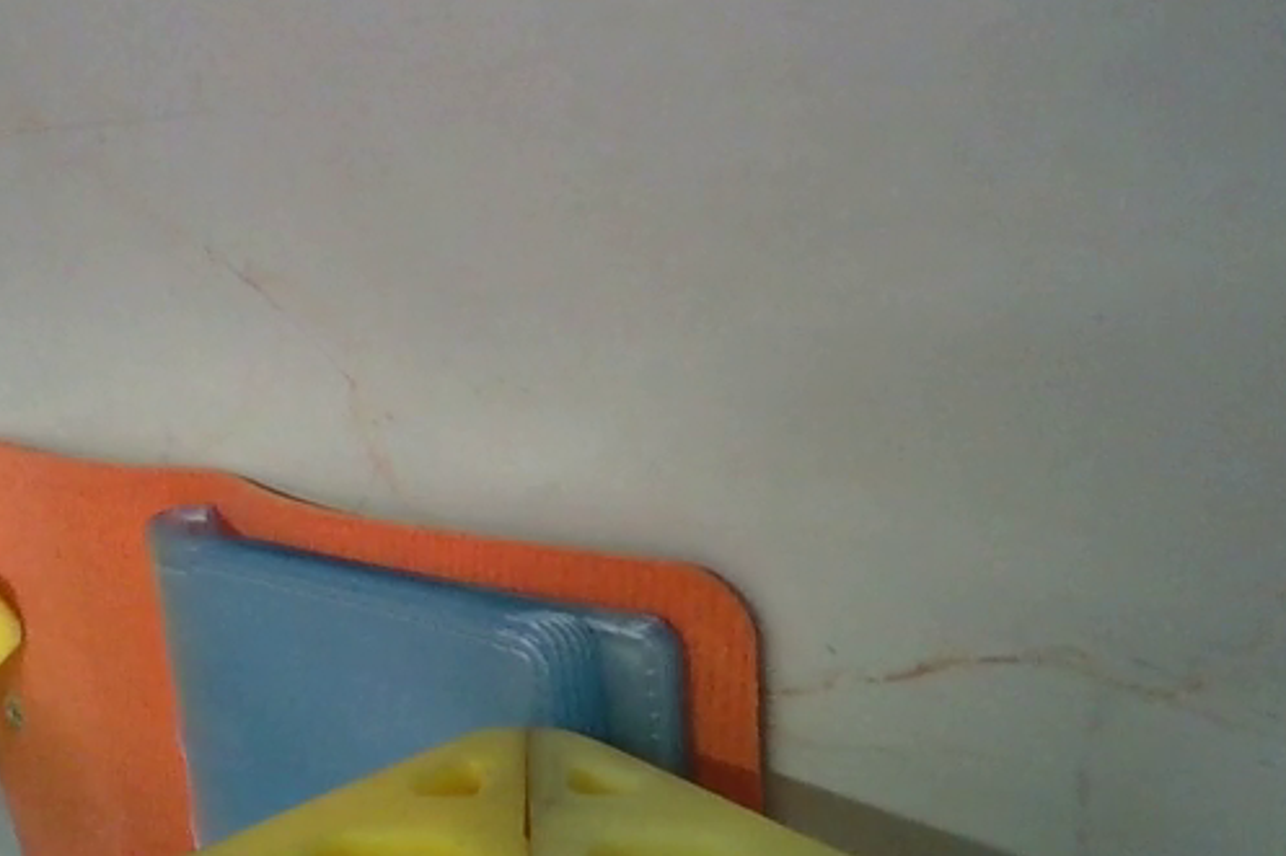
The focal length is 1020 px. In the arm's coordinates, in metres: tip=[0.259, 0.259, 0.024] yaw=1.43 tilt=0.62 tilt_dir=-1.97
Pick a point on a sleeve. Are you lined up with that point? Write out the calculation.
Sleeve: pixel (392, 678)
Spot straight below the gripper: (592, 718)
Gap right in the picture ≈ -0.019 m
Gap up in the picture ≈ 0.001 m
Picture right, in the arm's axes = (cos(yaw), sin(yaw)) = (cos(1.43), sin(1.43)) = (0.140, 0.990)
Picture up, in the arm's axes = (-sin(yaw), cos(yaw)) = (-0.990, 0.140)
Move = gap right · picture right + gap up · picture up = -0.019 · (0.140, 0.990) + 0.001 · (-0.990, 0.140) = (-0.004, -0.019) m
New position = tip + move = (0.259, 0.259) + (-0.004, -0.019) = (0.255, 0.240) m
Distance to move = √((-0.004)² + (-0.019)²) = 0.019 m
Lined up (within 0.02 m)? 0.019 < 0.02, so yes
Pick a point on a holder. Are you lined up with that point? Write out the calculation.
Holder: pixel (81, 575)
Spot straight below the gripper: (592, 718)
Gap right in the picture ≈ -0.087 m
Gap up in the picture ≈ -0.009 m (measured in the arm's xy plane; from this camera angle, the point appears above the landing spot)
Picture right, in the arm's axes = (cos(yaw), sin(yaw)) = (cos(1.43), sin(1.43)) = (0.140, 0.990)
Picture up, in the arm's axes = (-sin(yaw), cos(yaw)) = (-0.990, 0.140)
Move = gap right · picture right + gap up · picture up = -0.087 · (0.140, 0.990) + (-0.009) · (-0.990, 0.140) = (-0.003, -0.087) m
New position = tip + move = (0.259, 0.259) + (-0.003, -0.087) = (0.256, 0.172) m
Distance to move = √((-0.003)² + (-0.087)²) = 0.087 m
Lined up (within 0.02 m)? 0.087 ≥ 0.02, so no
